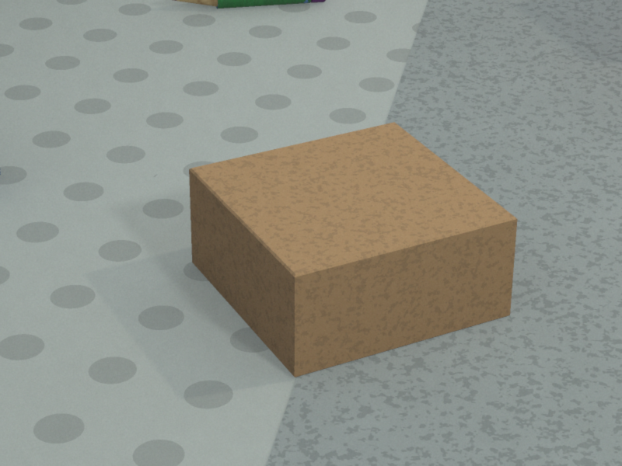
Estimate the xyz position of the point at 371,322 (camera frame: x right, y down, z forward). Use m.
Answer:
(0.024, 0.036, 0.684)

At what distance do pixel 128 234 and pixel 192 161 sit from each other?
0.255 feet

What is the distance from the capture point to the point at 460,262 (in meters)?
0.692

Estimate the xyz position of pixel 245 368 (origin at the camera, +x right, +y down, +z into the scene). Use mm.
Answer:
(-27, 55, 685)

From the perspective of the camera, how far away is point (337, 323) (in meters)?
0.675

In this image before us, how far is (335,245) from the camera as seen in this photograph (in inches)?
26.54

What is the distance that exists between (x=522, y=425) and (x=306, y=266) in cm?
10.3

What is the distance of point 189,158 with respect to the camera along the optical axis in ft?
2.779

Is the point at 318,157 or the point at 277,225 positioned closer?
the point at 277,225

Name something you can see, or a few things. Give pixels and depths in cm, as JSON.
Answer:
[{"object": "box", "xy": [351, 245], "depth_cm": 67.4}]

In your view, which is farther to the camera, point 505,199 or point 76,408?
point 505,199

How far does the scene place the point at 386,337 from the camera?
0.691 meters

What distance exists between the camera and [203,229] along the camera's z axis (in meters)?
0.733

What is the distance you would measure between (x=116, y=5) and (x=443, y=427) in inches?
18.08

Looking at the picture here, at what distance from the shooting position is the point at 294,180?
722 millimetres

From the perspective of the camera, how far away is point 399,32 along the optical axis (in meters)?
0.988

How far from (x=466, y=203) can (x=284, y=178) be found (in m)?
0.079

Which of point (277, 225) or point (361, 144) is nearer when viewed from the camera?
point (277, 225)
